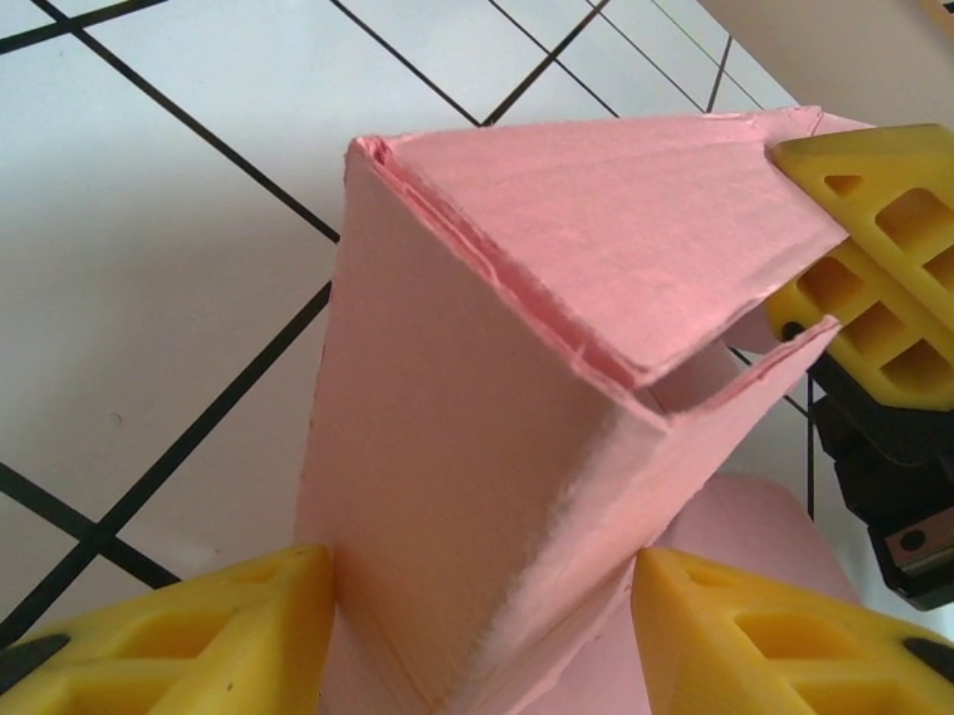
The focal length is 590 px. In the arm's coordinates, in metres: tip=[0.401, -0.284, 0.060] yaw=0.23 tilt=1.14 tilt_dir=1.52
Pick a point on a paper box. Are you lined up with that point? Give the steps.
Paper box: at (492, 388)
Spot straight below the gripper: (367, 625)
Gap right in the image ≈ -0.025 m (measured parallel to the ground, though from here the point appears right of the landing spot)
Gap up in the image ≈ 0.005 m
Image right, in the arm's axes = (cos(yaw), sin(yaw)) = (cos(0.23), sin(0.23)) = (0.974, 0.228)
Image up, in the arm's axes = (-sin(yaw), cos(yaw)) = (-0.228, 0.974)
Move = gap right * image right + gap up * image up = -0.025 * (0.974, 0.228) + 0.005 * (-0.228, 0.974) = (-0.025, -0.001) m
Target = tip + move = (0.401, -0.284) + (-0.025, -0.001) = (0.376, -0.285) m
Distance to move = sqrt((-0.025)^2 + (-0.001)^2) = 0.025 m
Lined up (within 0.02 m)? 0.025 >= 0.02, so no
